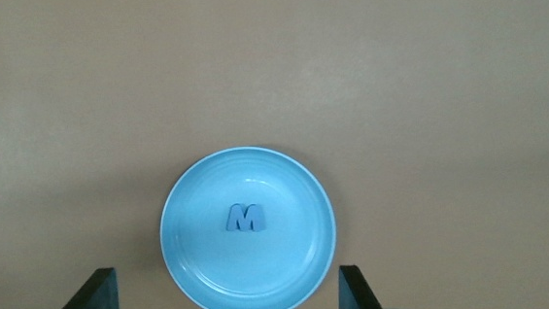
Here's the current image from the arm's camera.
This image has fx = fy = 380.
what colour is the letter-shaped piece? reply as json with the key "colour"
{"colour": "blue"}

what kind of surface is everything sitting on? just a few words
a plain, smooth beige-brown surface

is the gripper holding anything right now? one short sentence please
no, the gripper's fingers are open and not holding anything.

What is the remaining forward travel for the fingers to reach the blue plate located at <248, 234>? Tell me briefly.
Roughly 26.8cm ahead of the tips.

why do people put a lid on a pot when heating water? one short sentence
a lid keeps the heat in so the water boils faster.

